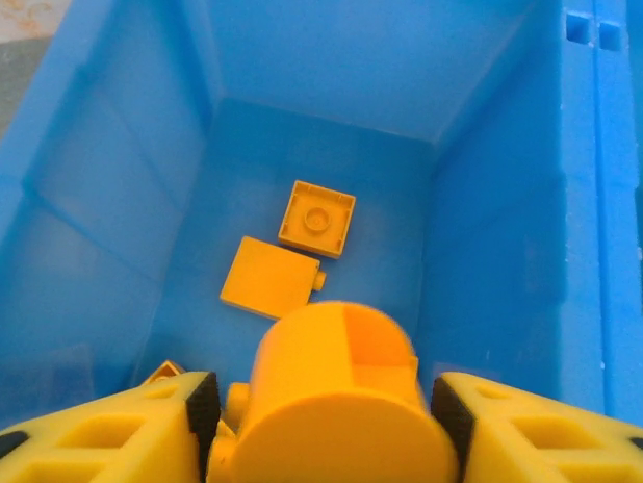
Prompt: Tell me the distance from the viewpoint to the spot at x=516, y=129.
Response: 14.2 centimeters.

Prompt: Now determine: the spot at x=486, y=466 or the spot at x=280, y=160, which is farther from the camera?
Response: The spot at x=280, y=160.

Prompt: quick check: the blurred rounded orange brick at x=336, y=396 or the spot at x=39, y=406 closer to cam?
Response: The blurred rounded orange brick at x=336, y=396.

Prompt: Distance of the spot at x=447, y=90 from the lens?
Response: 19.3 centimeters.

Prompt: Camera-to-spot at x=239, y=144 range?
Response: 22.4 centimeters.

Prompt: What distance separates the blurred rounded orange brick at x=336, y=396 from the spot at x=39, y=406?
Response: 10.2 centimeters.

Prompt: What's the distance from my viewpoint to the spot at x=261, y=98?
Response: 22.4 centimeters.

